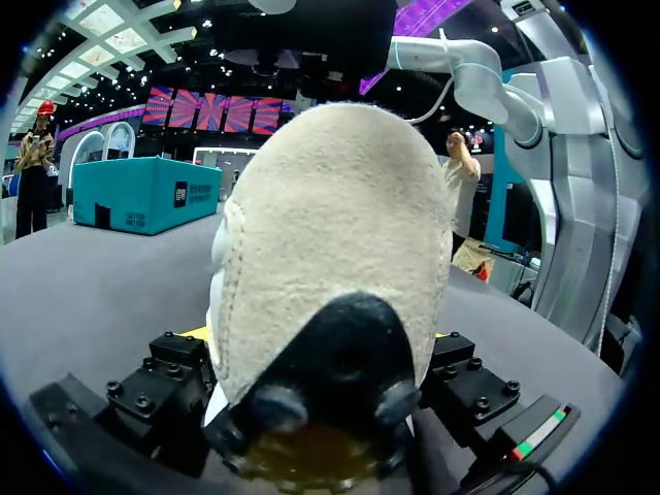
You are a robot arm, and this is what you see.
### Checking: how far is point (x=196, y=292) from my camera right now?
Approximately 172 millimeters

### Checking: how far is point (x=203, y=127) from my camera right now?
Approximately 4121 millimeters

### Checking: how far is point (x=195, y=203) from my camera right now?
Approximately 471 millimeters

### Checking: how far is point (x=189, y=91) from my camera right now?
Approximately 3642 millimeters

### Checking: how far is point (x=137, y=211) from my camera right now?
Approximately 284 millimeters

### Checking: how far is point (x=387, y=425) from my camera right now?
Approximately 40 millimeters

